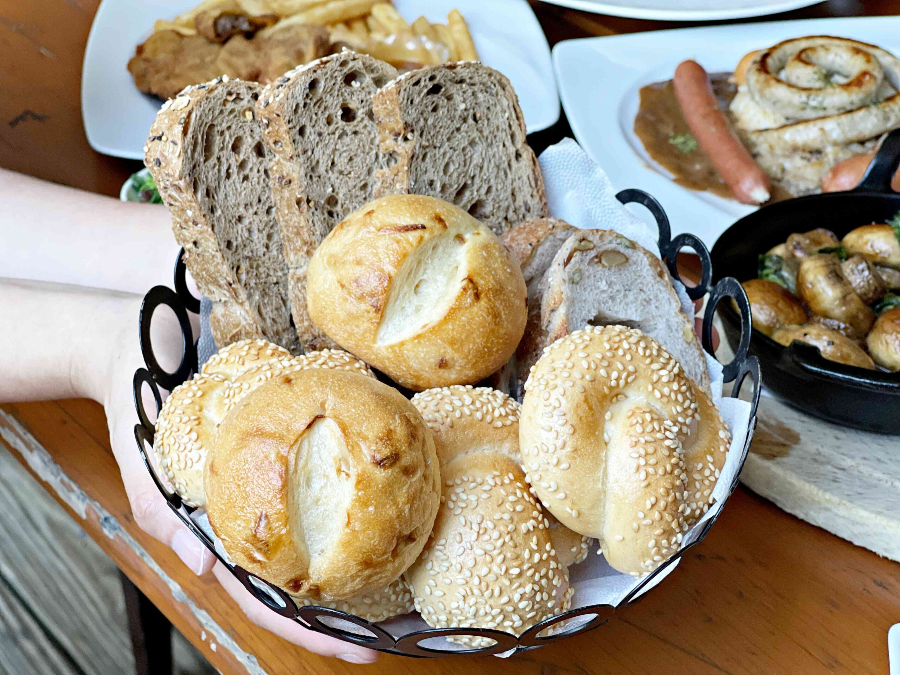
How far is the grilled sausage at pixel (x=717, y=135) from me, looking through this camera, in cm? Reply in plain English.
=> The camera sees the grilled sausage at pixel (x=717, y=135) at a depth of 70.4 centimetres.
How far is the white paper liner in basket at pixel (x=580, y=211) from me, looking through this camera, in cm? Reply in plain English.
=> The camera sees the white paper liner in basket at pixel (x=580, y=211) at a depth of 53.9 centimetres.
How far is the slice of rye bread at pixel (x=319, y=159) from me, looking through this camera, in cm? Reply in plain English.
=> The camera sees the slice of rye bread at pixel (x=319, y=159) at a depth of 50.8 centimetres.
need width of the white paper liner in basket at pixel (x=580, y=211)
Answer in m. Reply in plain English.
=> In reality, the white paper liner in basket at pixel (x=580, y=211) is 0.263 metres wide.
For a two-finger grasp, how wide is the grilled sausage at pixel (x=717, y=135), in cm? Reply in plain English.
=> The grilled sausage at pixel (x=717, y=135) has a width of 2.1 centimetres.
